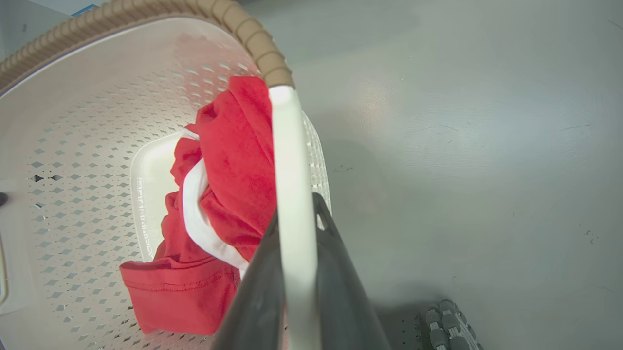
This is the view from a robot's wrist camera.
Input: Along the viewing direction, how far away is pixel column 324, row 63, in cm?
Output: 38.3 centimeters
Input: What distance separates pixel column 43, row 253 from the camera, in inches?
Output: 8.2 inches
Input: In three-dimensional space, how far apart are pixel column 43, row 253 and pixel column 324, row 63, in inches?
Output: 16.5 inches
